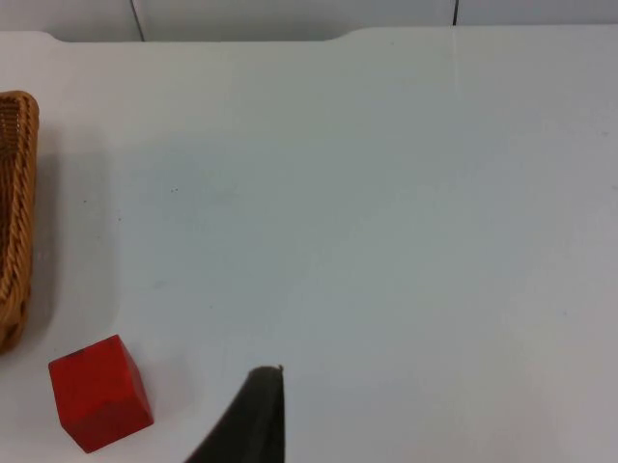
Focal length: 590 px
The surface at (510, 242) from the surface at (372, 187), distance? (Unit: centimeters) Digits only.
13
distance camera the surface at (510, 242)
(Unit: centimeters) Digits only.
50
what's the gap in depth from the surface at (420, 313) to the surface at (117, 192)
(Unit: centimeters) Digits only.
11
